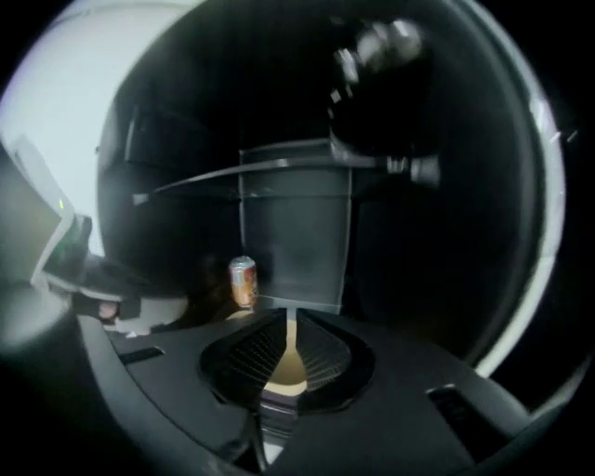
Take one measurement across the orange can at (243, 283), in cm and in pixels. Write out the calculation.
Physical size ≈ 6.0 cm
Edge pixels: (230, 285), (256, 282)
Apparent size = sqrt((256 - 230)^2 + (285 - 282)^2) = 26 px
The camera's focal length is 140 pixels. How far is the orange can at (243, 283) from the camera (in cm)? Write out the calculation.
Distance from the camera = focal length * physical size / apparent size = 140 * 6.0 / 26 = 32.3 cm
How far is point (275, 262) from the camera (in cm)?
37.2
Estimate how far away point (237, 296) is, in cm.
30.6
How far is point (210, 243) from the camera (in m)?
0.283
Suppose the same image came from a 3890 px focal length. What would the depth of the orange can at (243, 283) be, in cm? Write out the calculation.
Distance from the camera = focal length * physical size / apparent size = 3890 * 6.0 / 26 = 897.7 cm
